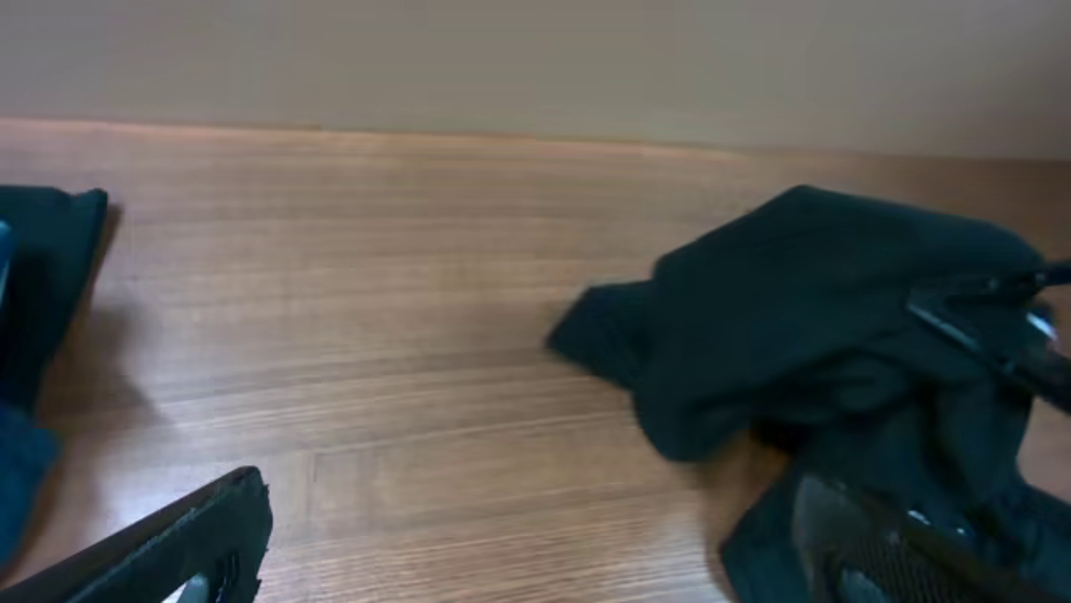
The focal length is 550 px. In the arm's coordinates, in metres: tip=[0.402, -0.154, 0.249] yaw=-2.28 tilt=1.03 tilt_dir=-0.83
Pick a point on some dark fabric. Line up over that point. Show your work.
Dark fabric: at (767, 337)
Going straight down, the gripper lands at: (443, 597)
Offset right in the picture: about 0.149 m
Offset up in the picture: about 0.113 m
Picture right, in the arm's axes = (cos(yaw), sin(yaw)) = (cos(-2.28), sin(-2.28)) = (-0.651, -0.759)
Picture up, in the arm's axes = (-sin(yaw), cos(yaw)) = (0.759, -0.651)
Move = offset right * picture right + offset up * picture up = 0.149 * (-0.651, -0.759) + 0.113 * (0.759, -0.651) = (-0.011, -0.187) m
New position = tip + move = (0.402, -0.154) + (-0.011, -0.187) = (0.391, -0.341) m
Length of the move = sqrt((-0.011)^2 + (-0.187)^2) = 0.187 m
Lined up before moving (within 0.02 m)? 0.187 >= 0.02, so no
